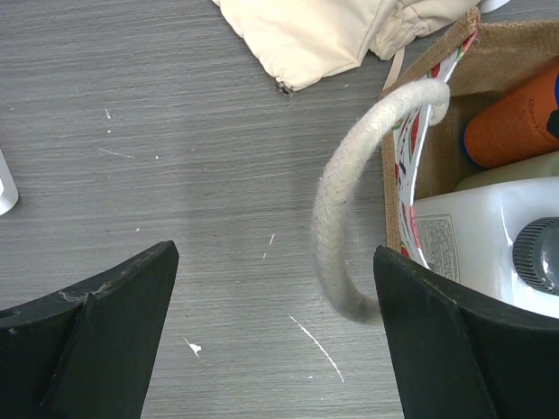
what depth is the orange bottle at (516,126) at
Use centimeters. 24.3 centimeters
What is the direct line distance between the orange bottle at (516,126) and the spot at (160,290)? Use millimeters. 252 millimeters
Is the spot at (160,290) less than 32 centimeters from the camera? Yes
